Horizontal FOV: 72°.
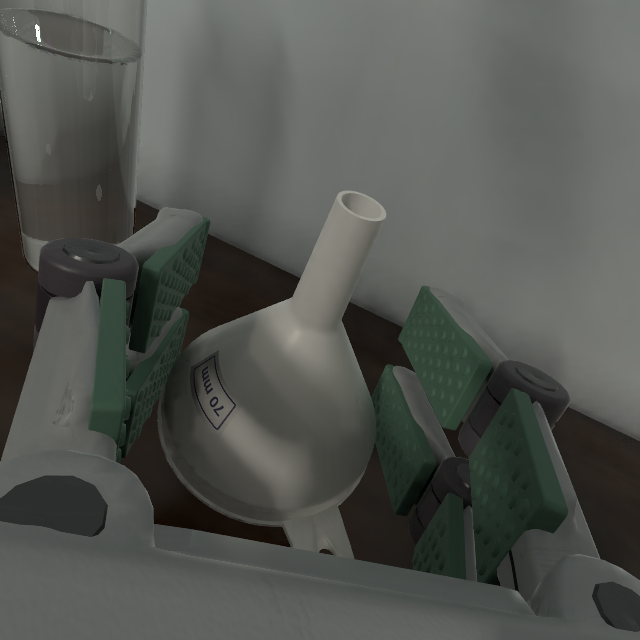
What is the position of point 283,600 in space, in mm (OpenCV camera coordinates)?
(-3, 21, 33)

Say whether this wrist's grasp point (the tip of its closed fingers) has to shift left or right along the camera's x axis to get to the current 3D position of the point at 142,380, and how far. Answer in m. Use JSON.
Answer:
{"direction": "left", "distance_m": 0.034}

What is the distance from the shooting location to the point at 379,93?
0.23m

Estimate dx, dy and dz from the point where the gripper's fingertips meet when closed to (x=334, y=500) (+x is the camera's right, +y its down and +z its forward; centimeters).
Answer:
(1.1, 4.3, -0.5)

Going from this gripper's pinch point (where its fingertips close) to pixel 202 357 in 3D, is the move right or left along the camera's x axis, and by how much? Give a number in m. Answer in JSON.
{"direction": "left", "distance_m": 0.026}

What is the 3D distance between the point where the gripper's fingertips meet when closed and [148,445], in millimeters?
99

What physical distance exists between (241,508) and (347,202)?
8.1cm

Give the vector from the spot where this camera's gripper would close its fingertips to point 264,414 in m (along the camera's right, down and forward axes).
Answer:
(-0.007, 0.016, -0.019)

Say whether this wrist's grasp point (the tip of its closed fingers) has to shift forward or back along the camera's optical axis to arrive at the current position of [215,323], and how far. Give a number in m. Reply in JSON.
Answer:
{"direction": "forward", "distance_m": 0.121}

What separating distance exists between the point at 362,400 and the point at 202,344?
0.05 m

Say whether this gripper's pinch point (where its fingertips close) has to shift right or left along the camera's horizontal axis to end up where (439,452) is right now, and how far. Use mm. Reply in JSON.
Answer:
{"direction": "right", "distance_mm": 38}

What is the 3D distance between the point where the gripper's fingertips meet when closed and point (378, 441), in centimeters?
4.1

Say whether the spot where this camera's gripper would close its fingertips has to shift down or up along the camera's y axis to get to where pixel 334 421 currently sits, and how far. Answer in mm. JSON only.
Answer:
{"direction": "down", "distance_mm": 19}

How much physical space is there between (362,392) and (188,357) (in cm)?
5.3

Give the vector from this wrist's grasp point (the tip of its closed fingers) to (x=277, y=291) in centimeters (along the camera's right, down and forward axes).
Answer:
(-2.1, -2.6, 15.8)

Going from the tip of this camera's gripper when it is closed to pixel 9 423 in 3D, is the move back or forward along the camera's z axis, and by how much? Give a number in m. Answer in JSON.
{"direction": "forward", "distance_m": 0.047}

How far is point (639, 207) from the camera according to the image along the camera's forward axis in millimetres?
222

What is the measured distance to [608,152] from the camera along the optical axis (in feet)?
0.70

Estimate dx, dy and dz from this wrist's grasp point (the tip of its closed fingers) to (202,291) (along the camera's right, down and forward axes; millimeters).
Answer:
(-64, -25, 136)

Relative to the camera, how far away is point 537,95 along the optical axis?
0.21m
